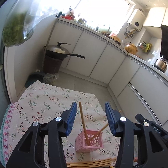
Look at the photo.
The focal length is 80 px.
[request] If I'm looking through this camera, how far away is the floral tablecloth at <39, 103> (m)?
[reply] 0.353
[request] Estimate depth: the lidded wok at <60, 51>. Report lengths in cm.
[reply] 78.4
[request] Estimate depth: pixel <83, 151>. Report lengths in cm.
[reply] 23.0
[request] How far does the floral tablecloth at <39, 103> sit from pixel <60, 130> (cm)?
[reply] 35.4
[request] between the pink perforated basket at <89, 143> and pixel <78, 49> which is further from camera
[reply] pixel <78, 49>
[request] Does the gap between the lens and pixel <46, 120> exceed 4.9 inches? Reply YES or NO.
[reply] YES
